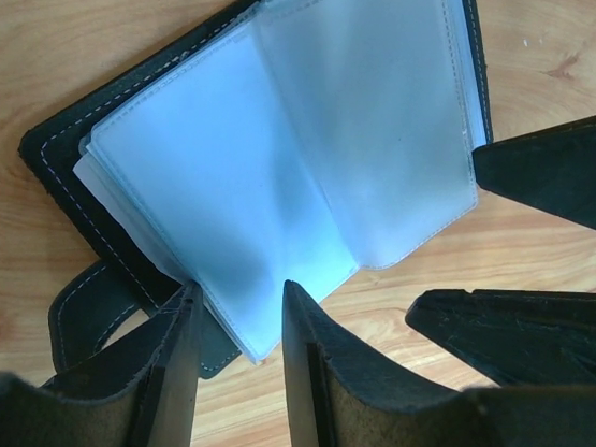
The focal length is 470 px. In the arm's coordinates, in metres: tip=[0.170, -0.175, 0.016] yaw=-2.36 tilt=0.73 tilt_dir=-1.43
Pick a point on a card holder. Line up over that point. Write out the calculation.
Card holder: pixel (48, 149)
Spot straight below the gripper: (241, 289)
Error right in the picture ≈ -0.053 m
Error up in the picture ≈ 0.047 m
Picture right, in the arm's axes = (cos(yaw), sin(yaw)) = (cos(-2.36), sin(-2.36)) = (-0.710, -0.704)
Picture up, in the arm's axes = (-sin(yaw), cos(yaw)) = (0.704, -0.710)
Move = error right × picture right + error up × picture up = -0.053 × (-0.710, -0.704) + 0.047 × (0.704, -0.710) = (0.071, 0.004) m
Target = tip + move = (0.170, -0.175) + (0.071, 0.004) = (0.241, -0.171) m
Distance to move = √(0.071² + 0.004²) = 0.071 m
Lined up already (within 0.02 m)? 0.071 ≥ 0.02, so no
